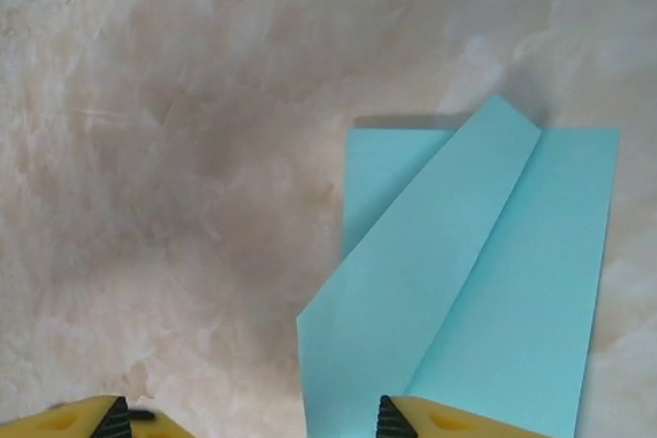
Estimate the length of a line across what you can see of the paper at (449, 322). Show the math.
True size ≈ 8.9 cm
Edges: (312, 302), (587, 343)
Size in the image = √((587 - 312)² + (343 - 302)²) = 278 px
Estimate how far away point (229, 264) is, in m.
0.295
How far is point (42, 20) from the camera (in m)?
0.478
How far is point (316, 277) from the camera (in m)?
0.248
